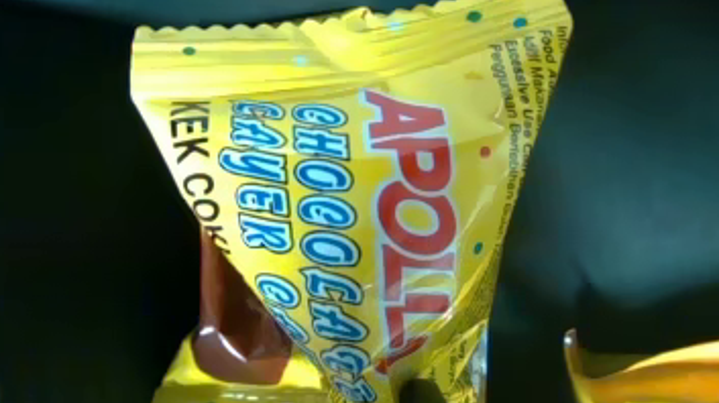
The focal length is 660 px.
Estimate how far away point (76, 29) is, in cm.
14.5
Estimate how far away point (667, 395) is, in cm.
14.1
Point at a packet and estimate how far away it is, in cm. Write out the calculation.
Location: (343, 125)
Edge pixels: (345, 14), (400, 386)
Span in pixels = √((400 - 345)² + (386 - 14)²) = 376 px
True span ≈ 4.9 cm
Distance from the camera = focal length × true span / span in pixels = 660 × 4.9 / 376 = 8.6 cm
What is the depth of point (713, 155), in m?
0.15
